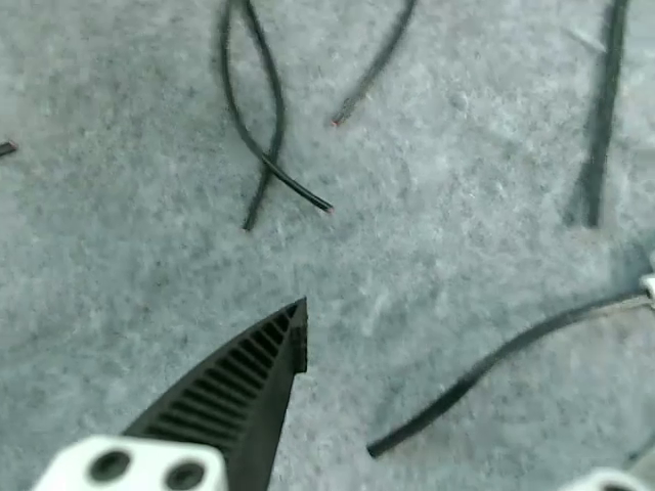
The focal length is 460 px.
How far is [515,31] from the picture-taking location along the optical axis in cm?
18.7

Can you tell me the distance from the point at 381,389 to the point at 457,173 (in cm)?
9.2

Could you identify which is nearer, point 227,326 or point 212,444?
point 212,444

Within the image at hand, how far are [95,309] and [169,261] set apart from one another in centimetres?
4.2

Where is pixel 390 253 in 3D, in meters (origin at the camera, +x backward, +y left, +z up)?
(-0.188, -0.026, -0.003)

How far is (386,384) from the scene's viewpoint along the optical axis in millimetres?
184

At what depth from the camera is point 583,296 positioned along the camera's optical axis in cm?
17.4

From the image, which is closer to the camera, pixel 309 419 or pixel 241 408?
pixel 241 408

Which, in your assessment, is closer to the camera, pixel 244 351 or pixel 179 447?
pixel 179 447

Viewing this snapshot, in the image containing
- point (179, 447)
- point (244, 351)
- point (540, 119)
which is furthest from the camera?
point (540, 119)

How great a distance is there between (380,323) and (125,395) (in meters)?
0.12

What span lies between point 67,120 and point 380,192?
154 millimetres

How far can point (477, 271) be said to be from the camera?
0.18 m

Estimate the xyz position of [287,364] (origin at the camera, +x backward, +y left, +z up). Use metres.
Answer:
(-0.112, 0.009, -0.029)

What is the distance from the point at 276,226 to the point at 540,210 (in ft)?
0.35

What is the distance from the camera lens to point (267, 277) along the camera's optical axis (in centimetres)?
19.6

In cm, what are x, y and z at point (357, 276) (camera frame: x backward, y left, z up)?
(-18.9, -1.3, -1.3)

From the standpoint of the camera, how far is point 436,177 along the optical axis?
0.19 m

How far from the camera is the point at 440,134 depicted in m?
0.19

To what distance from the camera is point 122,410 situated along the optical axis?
204 mm

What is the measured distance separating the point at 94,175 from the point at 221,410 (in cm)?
16.6

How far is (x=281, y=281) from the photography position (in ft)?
0.64

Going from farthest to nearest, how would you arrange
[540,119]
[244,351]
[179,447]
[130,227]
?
1. [130,227]
2. [540,119]
3. [244,351]
4. [179,447]
